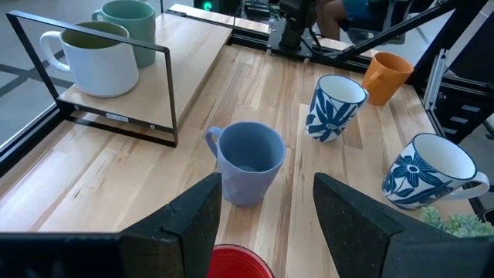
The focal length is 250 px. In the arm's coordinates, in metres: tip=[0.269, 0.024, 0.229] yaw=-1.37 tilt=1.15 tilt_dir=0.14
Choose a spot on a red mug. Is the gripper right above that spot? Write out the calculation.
Red mug: at (240, 265)
Spot straight below the gripper: below the image
Offset right in the image ≈ 0.003 m
Offset up in the image ≈ 0.024 m
Image right, in the arm's axes = (cos(yaw), sin(yaw)) = (cos(-1.37), sin(-1.37)) = (0.199, -0.980)
Image up, in the arm's axes = (-sin(yaw), cos(yaw)) = (0.980, 0.199)
Move = offset right × image right + offset up × image up = 0.003 × (0.199, -0.980) + 0.024 × (0.980, 0.199) = (0.024, 0.002) m
Goal = tip + move = (0.269, 0.024) + (0.024, 0.002) = (0.293, 0.026) m
Distance to move = √(0.024² + 0.002²) = 0.024 m
Lined up (within 0.02 m)? 0.024 ≥ 0.02, so no
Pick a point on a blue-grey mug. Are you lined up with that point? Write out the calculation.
Blue-grey mug: at (247, 161)
Spot straight below the gripper: below the image
Offset right in the image ≈ 0.013 m
Offset up in the image ≈ 0.195 m
Image right, in the arm's axes = (cos(yaw), sin(yaw)) = (cos(-1.37), sin(-1.37)) = (0.199, -0.980)
Image up, in the arm's axes = (-sin(yaw), cos(yaw)) = (0.980, 0.199)
Move = offset right × image right + offset up × image up = 0.013 × (0.199, -0.980) + 0.195 × (0.980, 0.199) = (0.194, 0.026) m
Goal = tip + move = (0.269, 0.024) + (0.194, 0.026) = (0.463, 0.050) m
Distance to move = √(0.194² + 0.026²) = 0.196 m
Lined up (within 0.02 m)? 0.196 ≥ 0.02, so no
